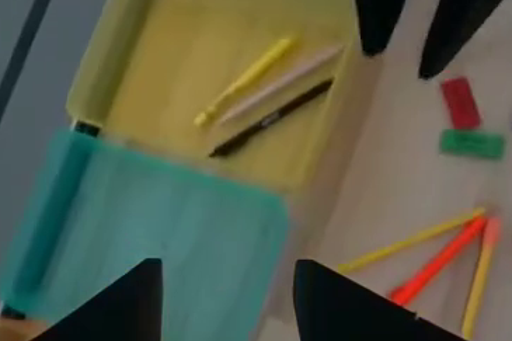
side offset from the jaws to the dark pen seen at (272,118) (centimeters):
right by 7
the dark pen seen at (272,118) ahead of fingertips along the gripper's axis (centimeters):
36
